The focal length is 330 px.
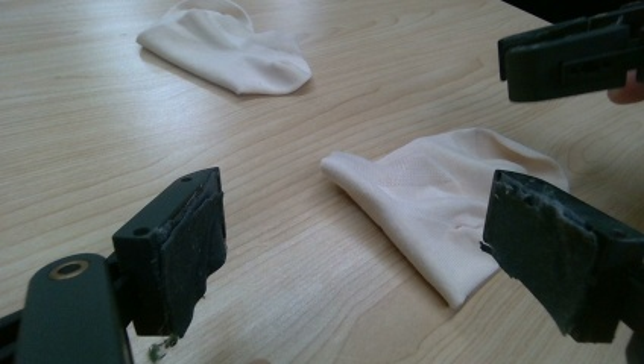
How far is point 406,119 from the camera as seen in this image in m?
0.23

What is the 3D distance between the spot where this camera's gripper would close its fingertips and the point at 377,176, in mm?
67

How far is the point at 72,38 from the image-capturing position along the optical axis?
23.1cm

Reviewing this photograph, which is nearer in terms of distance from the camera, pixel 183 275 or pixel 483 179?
pixel 183 275

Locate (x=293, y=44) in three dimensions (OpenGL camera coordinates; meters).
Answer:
(-0.022, 0.107, -0.256)

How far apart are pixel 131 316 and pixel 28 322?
0.02m

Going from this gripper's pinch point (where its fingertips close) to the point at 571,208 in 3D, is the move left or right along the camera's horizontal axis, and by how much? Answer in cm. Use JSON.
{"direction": "right", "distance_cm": 4.4}

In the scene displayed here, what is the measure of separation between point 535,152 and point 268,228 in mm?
173

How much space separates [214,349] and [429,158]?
14.6cm

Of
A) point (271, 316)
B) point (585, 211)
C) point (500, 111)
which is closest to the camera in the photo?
point (585, 211)

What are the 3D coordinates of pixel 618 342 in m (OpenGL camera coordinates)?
(0.117, -0.063, -0.130)

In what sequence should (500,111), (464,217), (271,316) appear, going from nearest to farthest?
(271,316) < (464,217) < (500,111)

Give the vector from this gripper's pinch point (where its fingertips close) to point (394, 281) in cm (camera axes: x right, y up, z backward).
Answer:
(2.2, -3.6, -2.9)

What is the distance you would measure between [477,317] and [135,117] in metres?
0.20

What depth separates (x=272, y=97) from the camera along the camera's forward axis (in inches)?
8.66

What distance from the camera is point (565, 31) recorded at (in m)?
0.17

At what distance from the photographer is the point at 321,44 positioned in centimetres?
28.2

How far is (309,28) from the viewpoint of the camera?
11.86 inches

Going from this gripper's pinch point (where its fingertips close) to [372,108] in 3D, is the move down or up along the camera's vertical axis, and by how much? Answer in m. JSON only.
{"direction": "up", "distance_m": 0.059}

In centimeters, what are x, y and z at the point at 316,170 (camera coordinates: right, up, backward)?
(-0.3, 0.6, -18.1)

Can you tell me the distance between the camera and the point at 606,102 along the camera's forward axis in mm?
293

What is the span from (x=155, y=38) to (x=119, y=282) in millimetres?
214

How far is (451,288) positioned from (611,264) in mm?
81

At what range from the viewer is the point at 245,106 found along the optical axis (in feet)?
0.69

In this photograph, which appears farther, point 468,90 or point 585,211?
point 468,90

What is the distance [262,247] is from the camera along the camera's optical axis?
0.14 meters
